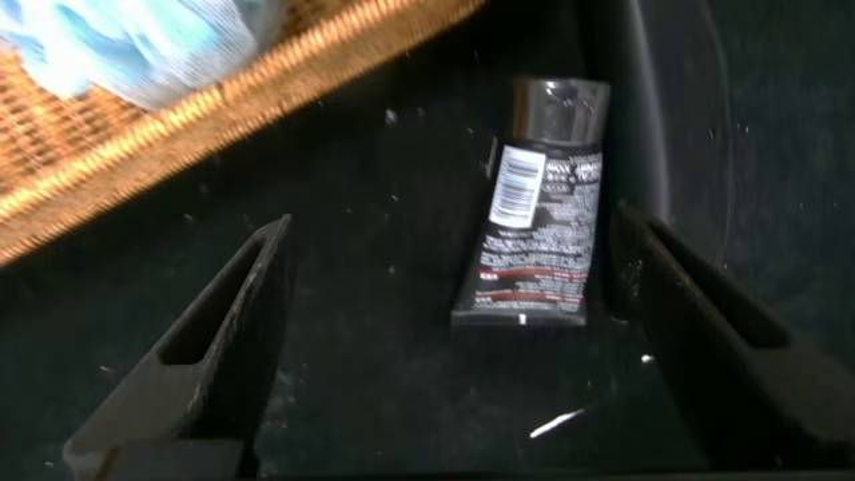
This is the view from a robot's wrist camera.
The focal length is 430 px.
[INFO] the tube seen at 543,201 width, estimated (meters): 0.050
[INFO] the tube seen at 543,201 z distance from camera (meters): 0.196
